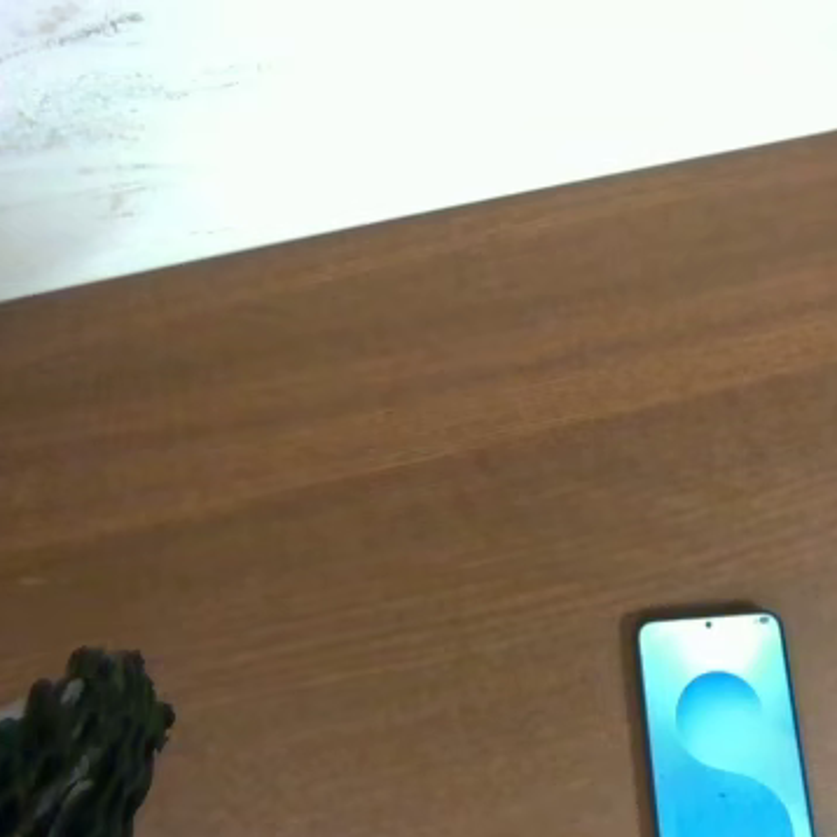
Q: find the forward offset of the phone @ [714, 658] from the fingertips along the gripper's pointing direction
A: 220 millimeters
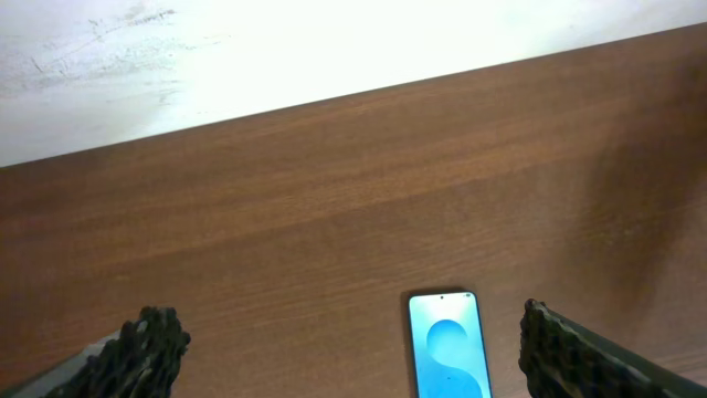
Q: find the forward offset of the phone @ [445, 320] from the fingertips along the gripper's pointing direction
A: 214 millimeters
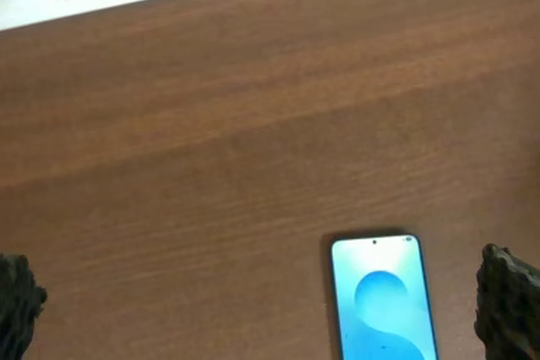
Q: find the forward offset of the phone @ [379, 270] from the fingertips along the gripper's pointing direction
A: 215 millimeters
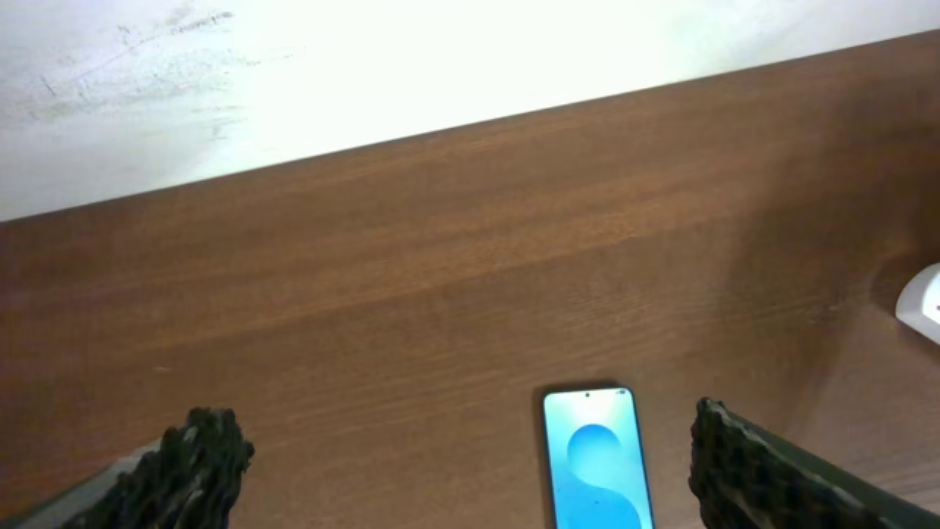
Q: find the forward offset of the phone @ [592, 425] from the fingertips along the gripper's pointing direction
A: 214 millimeters
